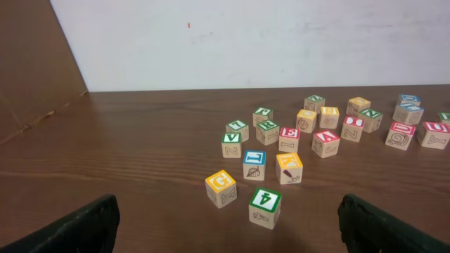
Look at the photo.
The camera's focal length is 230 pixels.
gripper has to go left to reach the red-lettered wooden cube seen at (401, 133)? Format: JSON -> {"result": false}
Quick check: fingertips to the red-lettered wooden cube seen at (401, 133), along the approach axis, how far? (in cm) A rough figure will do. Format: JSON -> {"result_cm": 24}
